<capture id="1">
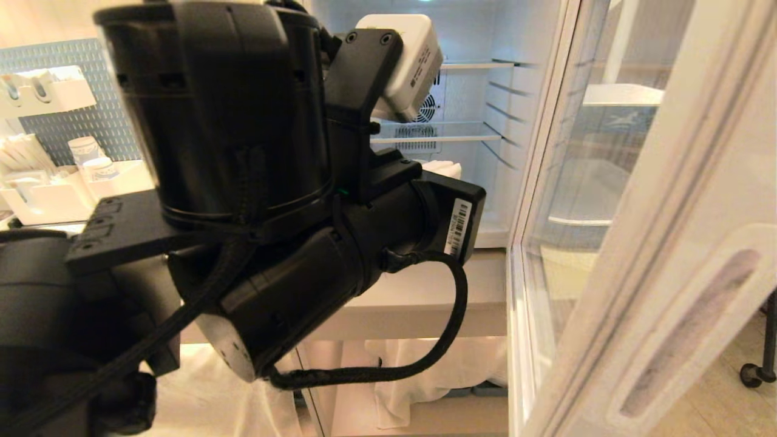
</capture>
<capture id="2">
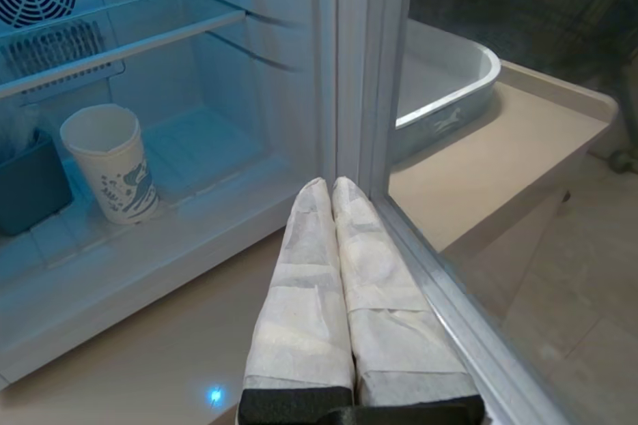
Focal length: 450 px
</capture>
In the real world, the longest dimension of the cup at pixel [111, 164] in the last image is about one hundred fifteen millimetres.
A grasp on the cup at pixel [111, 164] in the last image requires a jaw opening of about fifty-five millimetres.
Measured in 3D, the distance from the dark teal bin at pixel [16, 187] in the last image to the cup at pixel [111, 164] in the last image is one hundred sixteen millimetres.
